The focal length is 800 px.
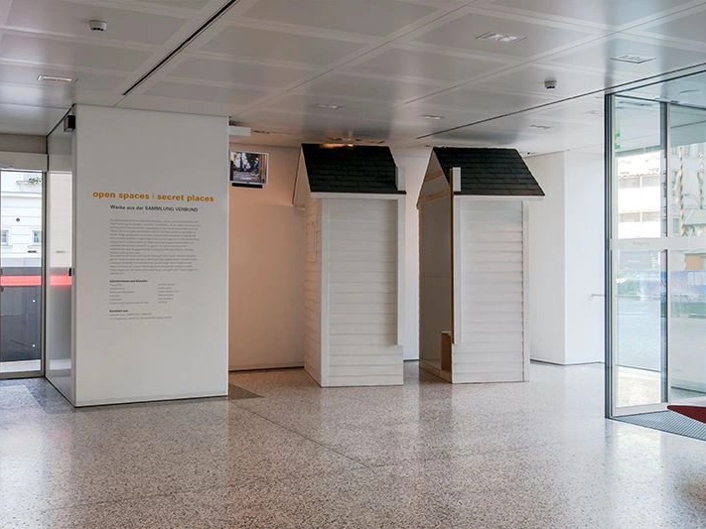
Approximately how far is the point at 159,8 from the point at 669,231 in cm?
510

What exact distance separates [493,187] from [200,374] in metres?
4.14

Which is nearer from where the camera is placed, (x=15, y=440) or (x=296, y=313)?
(x=15, y=440)

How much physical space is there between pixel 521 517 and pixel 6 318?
26.8 feet

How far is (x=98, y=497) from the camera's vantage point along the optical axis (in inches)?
193

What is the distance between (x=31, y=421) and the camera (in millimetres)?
7356

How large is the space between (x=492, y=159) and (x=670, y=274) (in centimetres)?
331

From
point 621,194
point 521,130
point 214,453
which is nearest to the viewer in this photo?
point 214,453

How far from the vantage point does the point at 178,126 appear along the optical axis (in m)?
8.43

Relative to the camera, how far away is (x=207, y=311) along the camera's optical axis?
336 inches

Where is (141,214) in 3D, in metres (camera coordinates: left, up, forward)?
(2.17, 0.51, 8.22)

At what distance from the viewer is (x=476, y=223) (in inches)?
384

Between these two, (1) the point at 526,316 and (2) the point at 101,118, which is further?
(1) the point at 526,316

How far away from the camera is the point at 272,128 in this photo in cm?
948

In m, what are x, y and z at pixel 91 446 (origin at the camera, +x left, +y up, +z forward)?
(2.06, -1.43, 6.31)

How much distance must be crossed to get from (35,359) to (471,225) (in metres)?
5.97

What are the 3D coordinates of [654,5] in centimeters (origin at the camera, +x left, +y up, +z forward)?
(-187, 161, 492)

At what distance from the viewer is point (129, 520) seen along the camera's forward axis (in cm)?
445

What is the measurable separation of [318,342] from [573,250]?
14.1 ft

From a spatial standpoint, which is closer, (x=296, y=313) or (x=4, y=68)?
(x=4, y=68)

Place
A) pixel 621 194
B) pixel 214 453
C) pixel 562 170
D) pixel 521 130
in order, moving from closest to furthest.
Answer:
1. pixel 214 453
2. pixel 621 194
3. pixel 521 130
4. pixel 562 170

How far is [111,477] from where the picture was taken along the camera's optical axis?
5.35 m

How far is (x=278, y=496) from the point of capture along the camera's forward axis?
4881 mm
